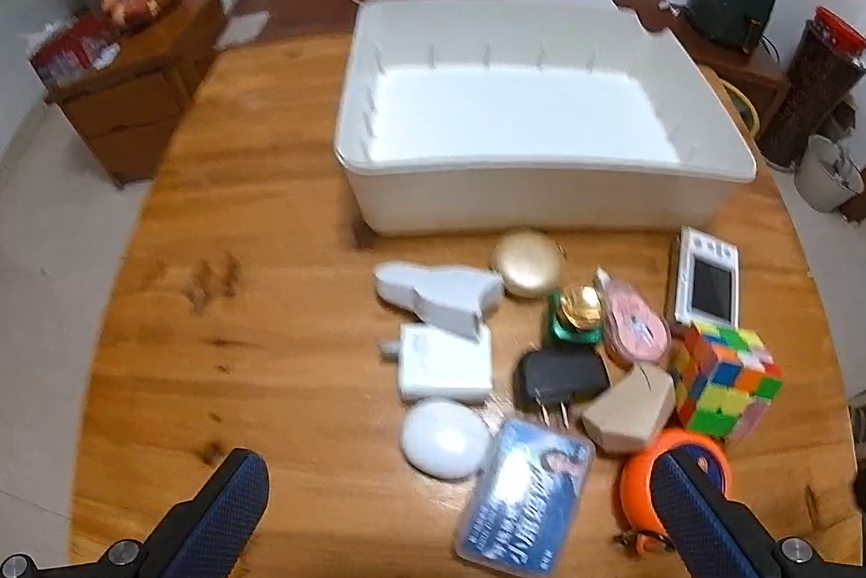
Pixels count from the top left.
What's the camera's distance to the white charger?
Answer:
About 27.4 centimeters
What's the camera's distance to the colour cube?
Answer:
About 23.2 centimeters
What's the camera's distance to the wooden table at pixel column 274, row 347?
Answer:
About 30.2 centimeters
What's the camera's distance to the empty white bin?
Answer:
About 39.8 centimeters
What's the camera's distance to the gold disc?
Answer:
About 31.3 centimeters
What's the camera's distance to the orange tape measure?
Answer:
About 24.2 centimeters
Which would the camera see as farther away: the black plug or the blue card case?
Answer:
The black plug
